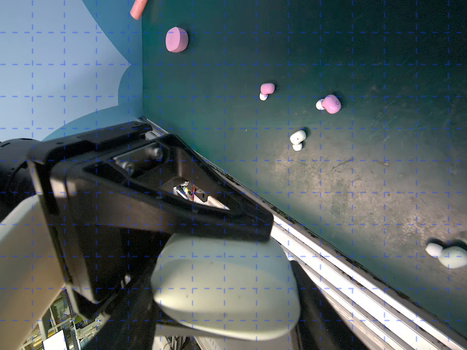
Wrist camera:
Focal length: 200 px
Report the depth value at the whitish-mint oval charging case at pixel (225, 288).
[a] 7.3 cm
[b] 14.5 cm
[a] 7.3 cm

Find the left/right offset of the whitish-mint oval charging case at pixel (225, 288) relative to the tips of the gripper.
0.4 cm right

